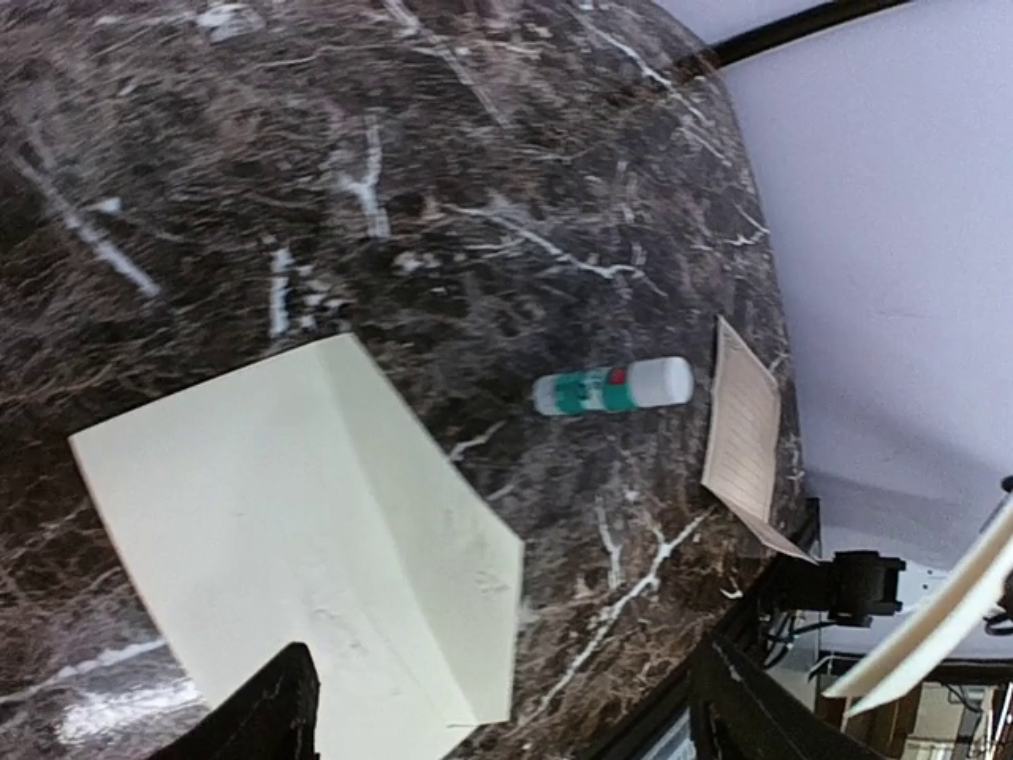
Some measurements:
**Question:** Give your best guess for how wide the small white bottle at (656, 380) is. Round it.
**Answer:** Just about 2 cm.

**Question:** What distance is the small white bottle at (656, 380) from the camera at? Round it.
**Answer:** About 26 cm.

